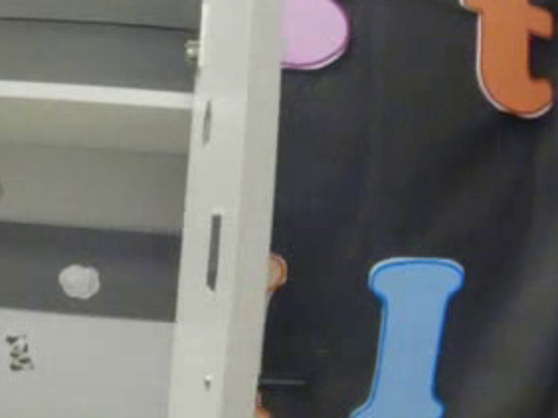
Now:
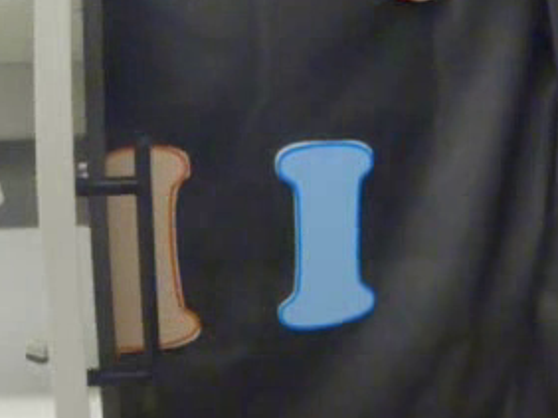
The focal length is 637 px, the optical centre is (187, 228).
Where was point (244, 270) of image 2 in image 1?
[324, 377]
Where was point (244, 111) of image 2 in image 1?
[346, 220]
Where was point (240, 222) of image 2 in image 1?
[327, 332]
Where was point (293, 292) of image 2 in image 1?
[368, 401]
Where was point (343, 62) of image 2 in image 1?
[447, 176]
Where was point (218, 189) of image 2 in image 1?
[311, 297]
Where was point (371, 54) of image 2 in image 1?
[474, 170]
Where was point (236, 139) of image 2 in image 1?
[335, 248]
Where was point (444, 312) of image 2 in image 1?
out of view
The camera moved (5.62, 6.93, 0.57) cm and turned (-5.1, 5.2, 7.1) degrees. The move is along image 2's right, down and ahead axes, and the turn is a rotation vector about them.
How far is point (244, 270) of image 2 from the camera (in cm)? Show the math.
Same point in image 1: (324, 377)
Lens distortion: too large to triangulate
Estimated depth ~ 92.7 cm
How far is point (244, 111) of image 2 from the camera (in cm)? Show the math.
Same point in image 1: (346, 220)
Lens distortion: too large to triangulate
Estimated depth ~ 89.8 cm
